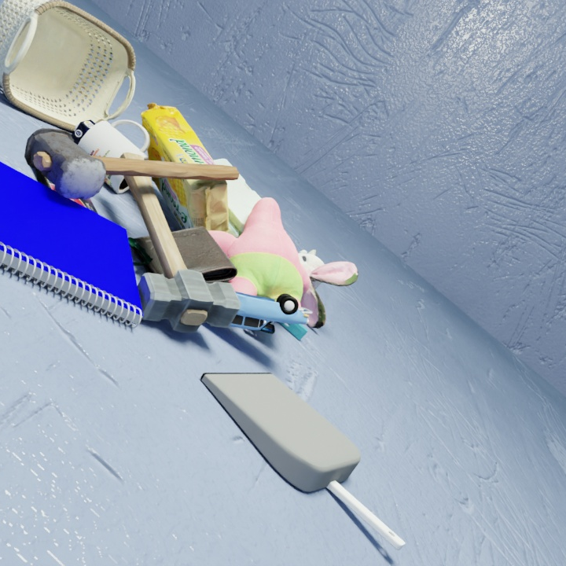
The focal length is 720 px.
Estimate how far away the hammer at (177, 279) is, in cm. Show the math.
Edge pixels: (142, 176), (160, 322)
Actual size across the view ≈ 18.9 cm
Size in the image = √((160 - 142)² + (322 - 176)²) = 147 px
Distance = focal length · actual size / size in the image = 720 · 18.9 / 147 = 92.6 cm
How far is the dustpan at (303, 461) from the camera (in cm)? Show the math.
Edge pixels: (206, 372), (403, 547)
Actual size across the view ≈ 29.0 cm
Size in the image = √((403 - 206)² + (547 - 372)²) = 264 px
Distance = focal length · actual size / size in the image = 720 · 29.0 / 264 = 79.1 cm
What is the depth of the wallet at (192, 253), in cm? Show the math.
Edge pixels: (133, 253), (225, 254)
Actual size across the view ≈ 12.4 cm
Size in the image = √((225 - 133)² + (254 - 253)²) = 92 px
Distance = focal length · actual size / size in the image = 720 · 12.4 / 92 = 97.0 cm
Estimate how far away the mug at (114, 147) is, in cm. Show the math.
Edge pixels: (74, 139), (149, 139)
Actual size across the view ≈ 11.8 cm
Size in the image = 149 - 74 = 75 px
Distance = focal length · actual size / size in the image = 720 · 11.8 / 75 = 113.3 cm
